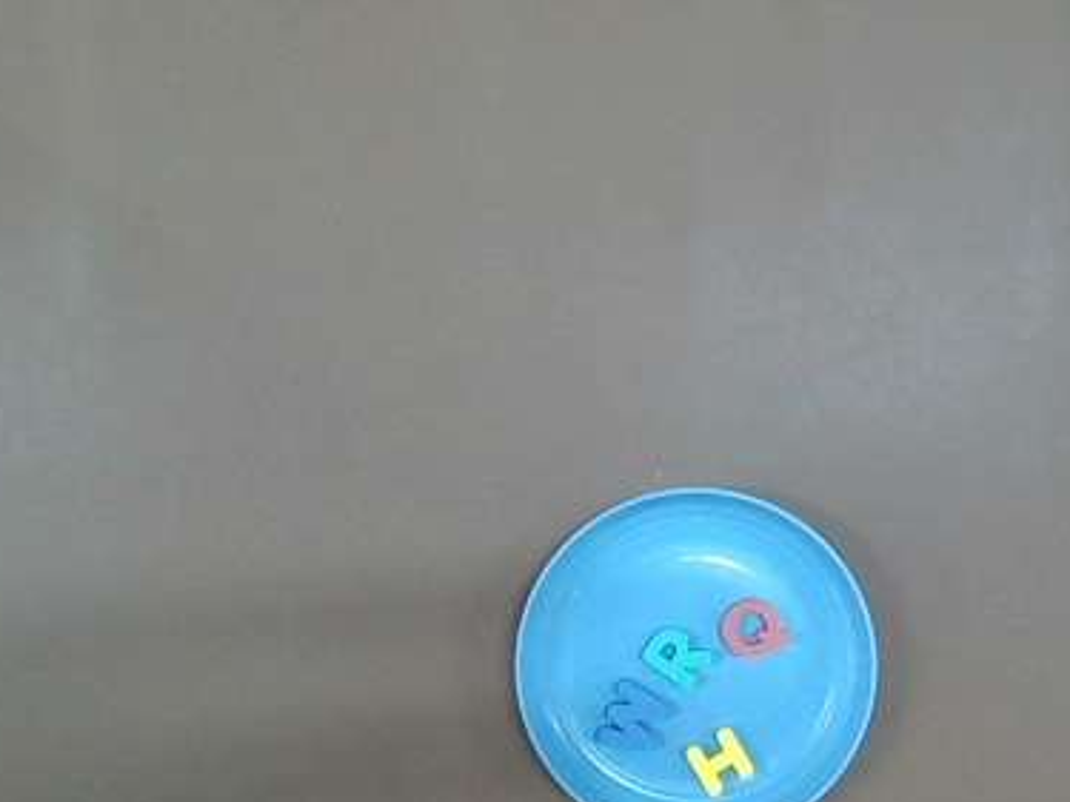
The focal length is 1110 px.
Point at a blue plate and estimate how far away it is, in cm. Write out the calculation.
Position in the image: (697, 649)
Endpoints: (515, 666), (874, 666)
Size in the image = 874 - 515 = 359 px
Actual size: about 19.7 cm
Distance = focal length * actual size / size in the image = 1110 * 19.7 / 359 = 60.9 cm
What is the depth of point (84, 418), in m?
0.626
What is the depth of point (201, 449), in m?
0.626
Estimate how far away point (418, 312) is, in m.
0.620
